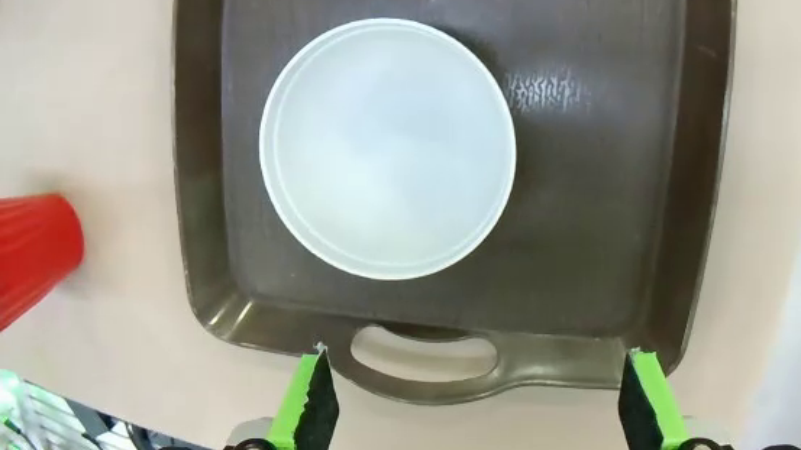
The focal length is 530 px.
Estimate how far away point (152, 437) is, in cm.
54.0
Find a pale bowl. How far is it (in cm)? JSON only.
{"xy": [387, 146], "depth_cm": 26.6}
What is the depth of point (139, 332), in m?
0.33
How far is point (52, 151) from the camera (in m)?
0.30
